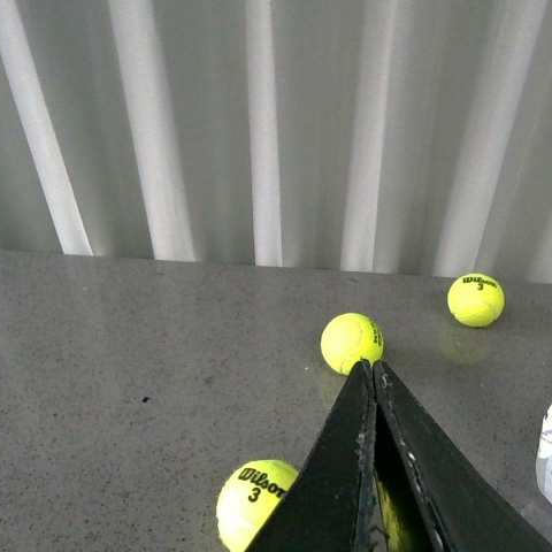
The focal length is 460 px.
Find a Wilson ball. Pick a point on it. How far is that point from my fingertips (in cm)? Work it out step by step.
Where the fingertips would meet: at (361, 379), depth ~ 10.2 cm
Wilson ball: at (476, 299), depth ~ 56.8 cm
Ahead = object depth - fingertip depth = 56.8 - 10.2 = 46.6 cm
Right of the fingertips ~ 18.3 cm
Down from the fingertips ~ 0.0 cm
Total distance = sqrt(ahead**2 + right**2 + down**2) = sqrt(46.6**2 + 18.3**2 + 0.0**2) = 50.1 cm
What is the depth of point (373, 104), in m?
0.57
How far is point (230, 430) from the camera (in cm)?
43.1
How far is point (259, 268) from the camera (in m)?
0.70
